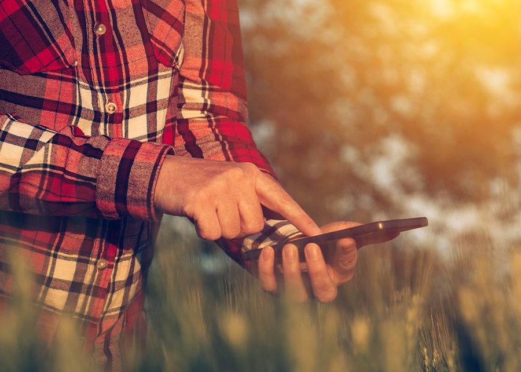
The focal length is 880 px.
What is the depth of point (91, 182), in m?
0.85
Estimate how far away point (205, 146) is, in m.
1.11
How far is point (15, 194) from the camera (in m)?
0.85
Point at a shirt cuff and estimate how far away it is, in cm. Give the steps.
Pixel: (129, 178)
Opposite edges: (117, 218), (140, 141)
Size in pixels = √((140 - 117)² + (218 - 141)²) = 80 px
Real size ≈ 7.6 cm
Distance = focal length × real size / size in pixels = 880 × 7.6 / 80 = 83.6 cm
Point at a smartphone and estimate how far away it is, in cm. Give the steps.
Pixel: (353, 232)
Opposite edges: (244, 255), (428, 222)
Size in pixels = √((428 - 244)² + (255 - 222)²) = 187 px
Real size ≈ 17.1 cm
Distance = focal length × real size / size in pixels = 880 × 17.1 / 187 = 80.5 cm
